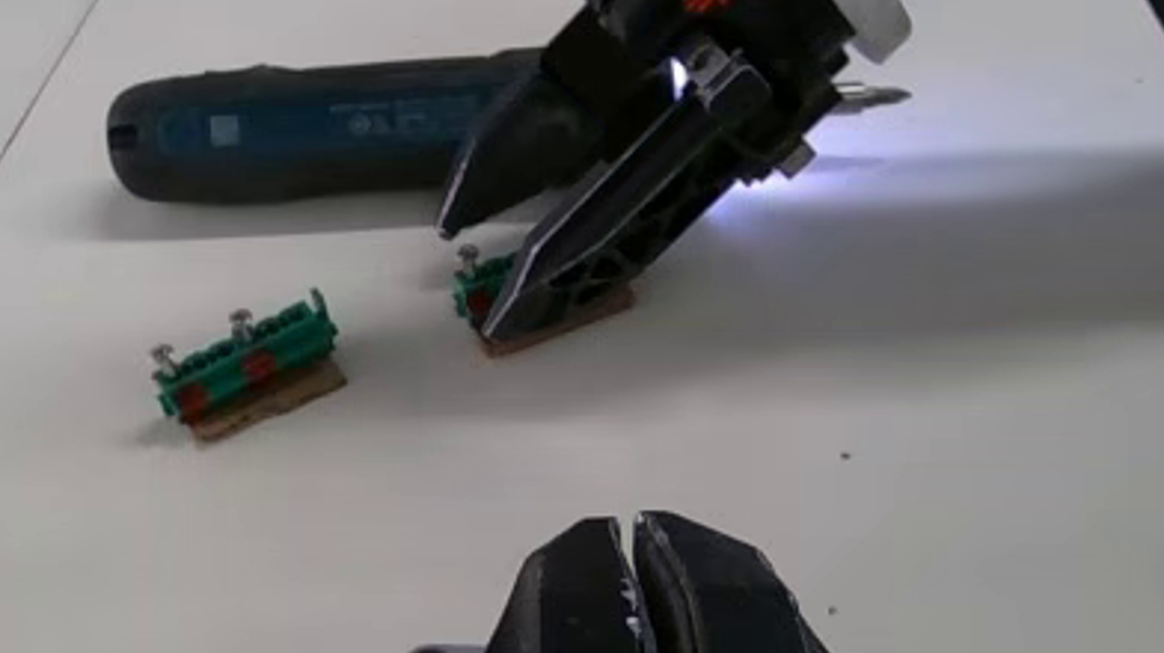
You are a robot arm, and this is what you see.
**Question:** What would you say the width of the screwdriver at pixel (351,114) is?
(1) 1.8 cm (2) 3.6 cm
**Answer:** 2

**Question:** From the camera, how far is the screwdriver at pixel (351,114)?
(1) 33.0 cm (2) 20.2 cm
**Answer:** 1

